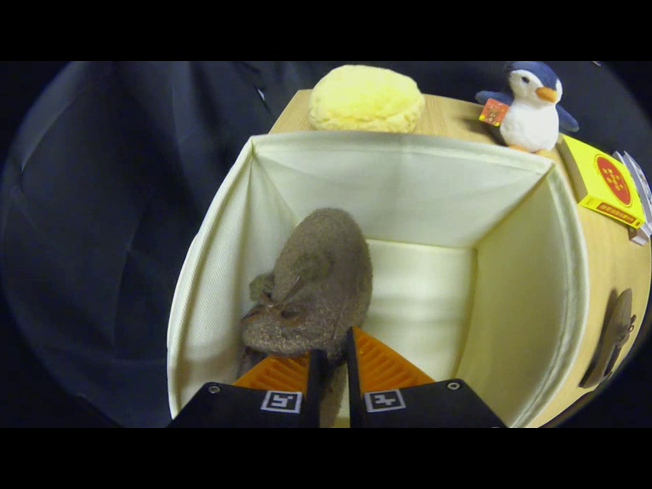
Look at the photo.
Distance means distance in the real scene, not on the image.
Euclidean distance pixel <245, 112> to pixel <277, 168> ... 24.9 in.
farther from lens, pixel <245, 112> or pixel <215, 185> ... Pixel <215, 185>.
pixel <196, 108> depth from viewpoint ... 17.8 in.
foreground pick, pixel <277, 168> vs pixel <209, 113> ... Pixel <277, 168>.
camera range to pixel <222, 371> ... 4.9 in.
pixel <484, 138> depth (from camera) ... 11.2 in.
